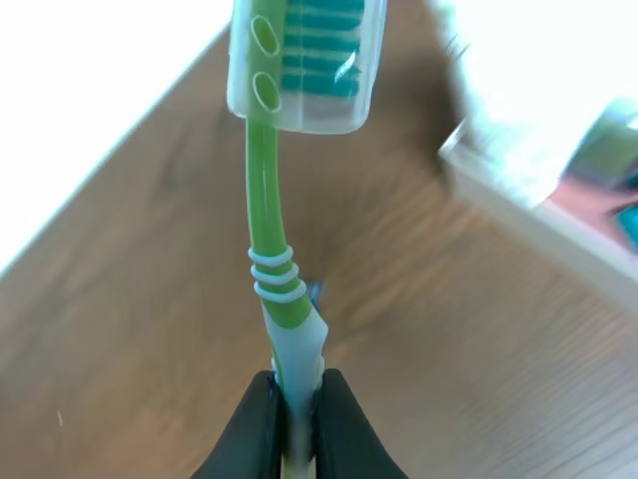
The range from the camera to pixel (291, 204) is thirty-nine centimetres.
The range from the camera to pixel (169, 28) is forty-three centimetres.
The range from the camera to pixel (339, 177) is thirty-eight centimetres.
The range from the camera to pixel (31, 28) is thirty-five centimetres.
The range from the camera to pixel (218, 366) is thirty-seven centimetres.
The range from the camera to pixel (103, 362) is forty-two centimetres.
